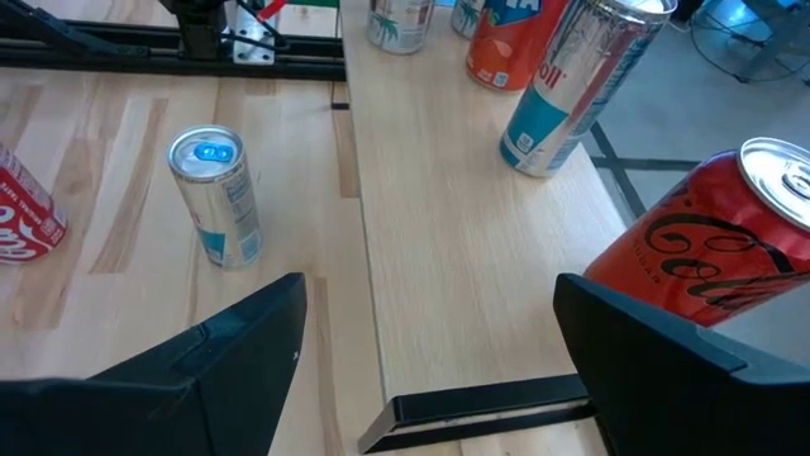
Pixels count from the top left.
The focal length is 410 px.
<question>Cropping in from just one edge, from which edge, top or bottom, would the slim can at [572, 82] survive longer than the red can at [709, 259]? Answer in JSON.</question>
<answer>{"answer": "bottom"}</answer>
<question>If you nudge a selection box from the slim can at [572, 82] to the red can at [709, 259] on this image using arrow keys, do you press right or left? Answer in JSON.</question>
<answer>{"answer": "right"}</answer>
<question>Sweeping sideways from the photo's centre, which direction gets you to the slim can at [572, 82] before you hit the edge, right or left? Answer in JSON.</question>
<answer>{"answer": "right"}</answer>
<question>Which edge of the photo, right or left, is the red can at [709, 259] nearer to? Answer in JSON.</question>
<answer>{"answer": "right"}</answer>
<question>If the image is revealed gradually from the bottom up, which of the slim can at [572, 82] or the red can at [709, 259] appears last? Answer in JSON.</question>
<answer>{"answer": "the slim can"}</answer>
